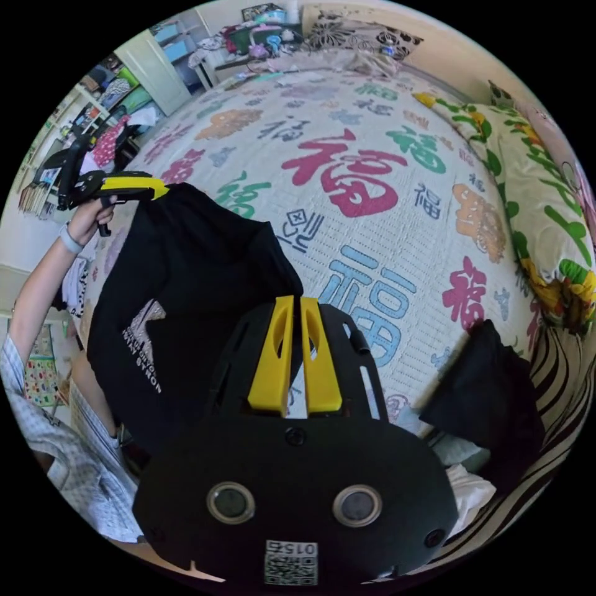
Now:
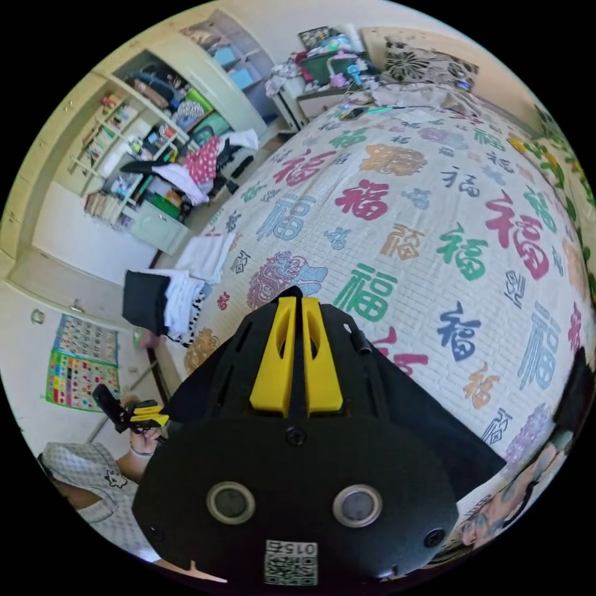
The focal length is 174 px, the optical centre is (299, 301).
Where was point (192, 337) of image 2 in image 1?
[82, 309]
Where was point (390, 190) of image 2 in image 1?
[203, 155]
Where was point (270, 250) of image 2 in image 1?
[119, 227]
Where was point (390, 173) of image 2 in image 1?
[215, 138]
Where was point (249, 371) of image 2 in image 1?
on the gripper
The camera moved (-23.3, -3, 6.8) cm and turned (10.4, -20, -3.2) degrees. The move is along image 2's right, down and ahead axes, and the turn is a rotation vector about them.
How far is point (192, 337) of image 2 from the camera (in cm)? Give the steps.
In image 1: (82, 309)
Lens distortion: too large to triangulate
Estimated depth ≈ 36.7 cm
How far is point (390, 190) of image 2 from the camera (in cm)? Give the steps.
In image 1: (203, 155)
Lens distortion: too large to triangulate
Estimated depth ≈ 25.1 cm
